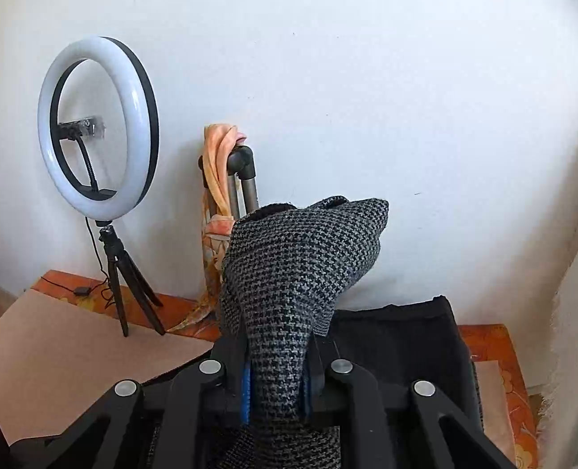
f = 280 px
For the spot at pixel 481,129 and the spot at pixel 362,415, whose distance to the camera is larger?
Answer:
the spot at pixel 481,129
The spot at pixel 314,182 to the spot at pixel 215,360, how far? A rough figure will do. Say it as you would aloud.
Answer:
eleven inches
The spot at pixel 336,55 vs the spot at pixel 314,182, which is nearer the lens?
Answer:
the spot at pixel 336,55
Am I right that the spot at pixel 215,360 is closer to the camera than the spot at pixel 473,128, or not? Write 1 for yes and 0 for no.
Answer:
1
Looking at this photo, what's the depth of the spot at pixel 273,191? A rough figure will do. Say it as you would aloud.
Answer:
fourteen inches
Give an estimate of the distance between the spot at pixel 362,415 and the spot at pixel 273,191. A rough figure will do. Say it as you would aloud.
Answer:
thirteen inches
